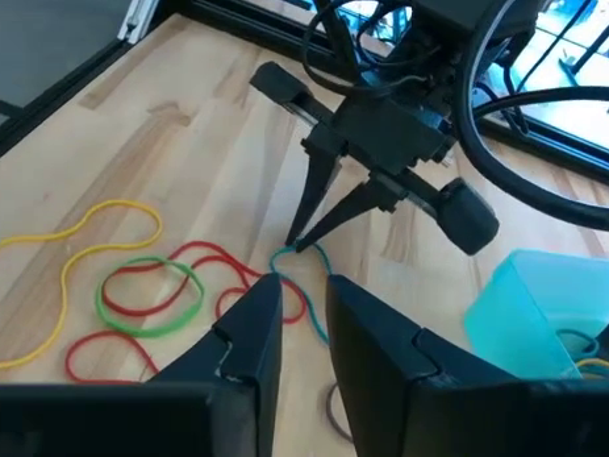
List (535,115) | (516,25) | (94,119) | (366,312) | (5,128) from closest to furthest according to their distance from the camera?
1. (366,312)
2. (516,25)
3. (5,128)
4. (94,119)
5. (535,115)

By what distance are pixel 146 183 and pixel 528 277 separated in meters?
0.283

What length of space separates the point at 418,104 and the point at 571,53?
4795 millimetres

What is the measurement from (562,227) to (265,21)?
1.386ft

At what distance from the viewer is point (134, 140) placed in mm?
336

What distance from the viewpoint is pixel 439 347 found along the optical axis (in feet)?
0.235

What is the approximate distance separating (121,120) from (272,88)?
0.480ft

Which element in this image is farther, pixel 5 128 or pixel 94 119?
pixel 94 119

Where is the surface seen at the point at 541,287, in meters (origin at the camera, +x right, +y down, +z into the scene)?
(0.175, 0.044, 0.330)

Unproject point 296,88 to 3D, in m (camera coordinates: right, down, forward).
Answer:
(-0.006, -0.092, 0.283)

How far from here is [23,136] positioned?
29.6 cm

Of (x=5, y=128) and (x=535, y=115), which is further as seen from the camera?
(x=535, y=115)

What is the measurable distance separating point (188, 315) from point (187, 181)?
0.387ft

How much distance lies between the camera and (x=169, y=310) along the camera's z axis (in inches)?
9.82

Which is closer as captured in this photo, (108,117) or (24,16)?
(108,117)

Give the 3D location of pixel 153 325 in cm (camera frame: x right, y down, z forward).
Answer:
(-8.6, 5.5, 23.9)

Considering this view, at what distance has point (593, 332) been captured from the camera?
1.194 feet

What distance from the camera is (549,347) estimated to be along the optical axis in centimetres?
25.4

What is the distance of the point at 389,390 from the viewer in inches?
2.78

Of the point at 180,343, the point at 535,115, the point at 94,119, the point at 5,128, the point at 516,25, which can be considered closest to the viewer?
the point at 516,25

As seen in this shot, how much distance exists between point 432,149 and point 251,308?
0.181 meters

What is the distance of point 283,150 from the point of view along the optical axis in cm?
39.7

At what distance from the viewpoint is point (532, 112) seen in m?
0.605
